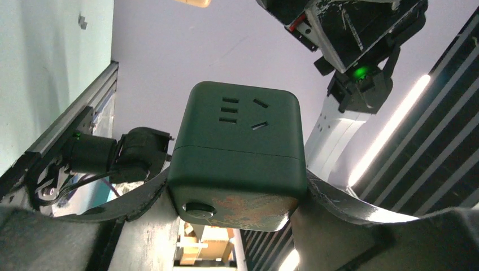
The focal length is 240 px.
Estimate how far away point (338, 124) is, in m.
0.382
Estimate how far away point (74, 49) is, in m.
0.347
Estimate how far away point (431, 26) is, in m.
0.696
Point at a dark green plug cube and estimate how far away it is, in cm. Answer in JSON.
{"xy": [238, 180], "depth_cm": 9.2}
